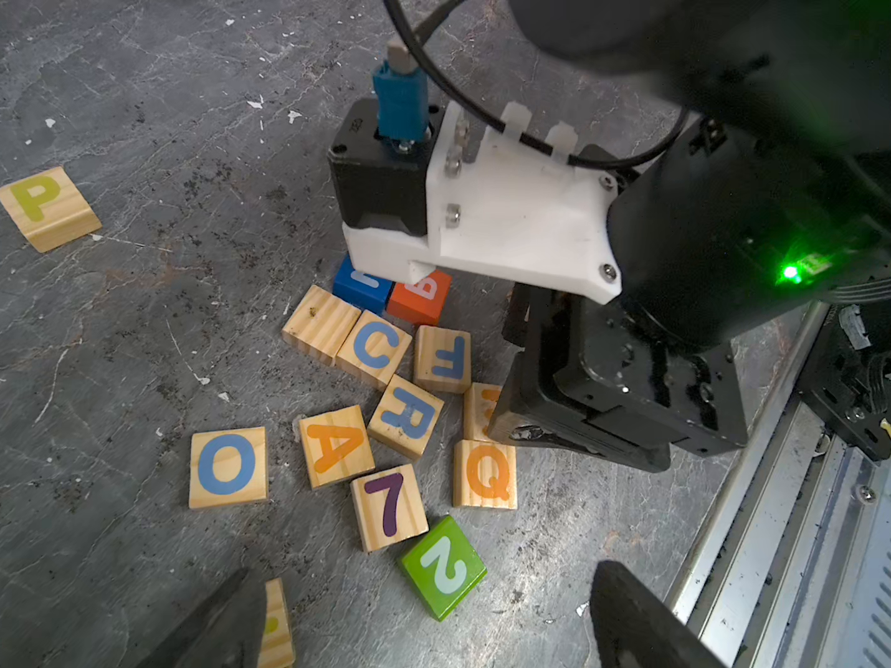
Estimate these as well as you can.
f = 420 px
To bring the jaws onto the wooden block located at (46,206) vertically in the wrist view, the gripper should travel 58 mm up.
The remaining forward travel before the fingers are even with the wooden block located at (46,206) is 148 mm.
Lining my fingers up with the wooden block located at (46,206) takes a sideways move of 185 mm left.
